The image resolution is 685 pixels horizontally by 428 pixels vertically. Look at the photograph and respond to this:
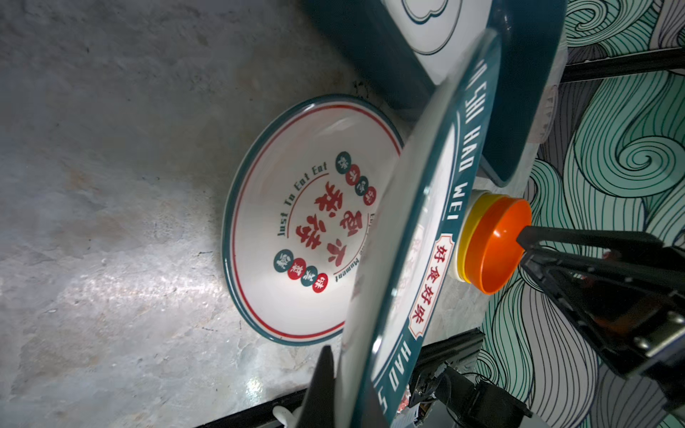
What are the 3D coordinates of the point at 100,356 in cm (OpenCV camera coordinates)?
(-13.7, 7.3, 13.8)

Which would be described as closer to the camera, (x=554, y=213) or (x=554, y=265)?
(x=554, y=265)

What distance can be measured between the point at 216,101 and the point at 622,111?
0.93 metres

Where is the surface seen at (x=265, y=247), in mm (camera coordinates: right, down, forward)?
(-56, 20, 186)

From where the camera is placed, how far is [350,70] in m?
0.20

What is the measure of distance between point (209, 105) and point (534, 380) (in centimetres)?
89.3

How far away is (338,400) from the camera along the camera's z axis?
6.6 centimetres

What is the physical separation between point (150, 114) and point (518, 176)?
27.76 inches

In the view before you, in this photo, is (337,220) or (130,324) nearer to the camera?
(130,324)

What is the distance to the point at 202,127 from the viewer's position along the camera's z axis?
146 mm

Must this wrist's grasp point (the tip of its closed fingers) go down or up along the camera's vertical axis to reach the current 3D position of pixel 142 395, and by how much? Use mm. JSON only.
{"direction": "down", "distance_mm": 56}

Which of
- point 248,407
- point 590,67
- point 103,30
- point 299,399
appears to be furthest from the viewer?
point 590,67

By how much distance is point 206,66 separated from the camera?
140 mm

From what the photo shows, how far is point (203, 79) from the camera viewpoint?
140mm

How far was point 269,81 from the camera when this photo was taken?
165mm

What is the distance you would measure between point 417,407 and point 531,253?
0.42 metres

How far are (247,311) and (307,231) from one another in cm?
7.4

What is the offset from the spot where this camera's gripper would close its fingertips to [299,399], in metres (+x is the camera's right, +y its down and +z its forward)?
(-0.039, 0.126, 0.160)

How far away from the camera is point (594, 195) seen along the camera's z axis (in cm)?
60.9

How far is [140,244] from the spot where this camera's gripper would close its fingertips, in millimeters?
127

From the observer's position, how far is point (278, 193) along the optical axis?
18.4 cm

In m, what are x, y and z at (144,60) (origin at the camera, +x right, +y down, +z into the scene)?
(-0.099, -0.077, 0.123)

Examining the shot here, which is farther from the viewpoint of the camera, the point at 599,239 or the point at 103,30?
the point at 599,239

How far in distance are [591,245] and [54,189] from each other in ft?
1.11

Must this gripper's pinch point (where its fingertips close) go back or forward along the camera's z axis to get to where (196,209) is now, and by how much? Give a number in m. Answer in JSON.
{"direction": "forward", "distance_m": 0.060}

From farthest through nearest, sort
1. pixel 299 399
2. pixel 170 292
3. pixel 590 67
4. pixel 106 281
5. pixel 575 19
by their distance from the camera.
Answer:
pixel 590 67, pixel 575 19, pixel 299 399, pixel 170 292, pixel 106 281

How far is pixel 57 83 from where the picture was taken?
10.7 centimetres
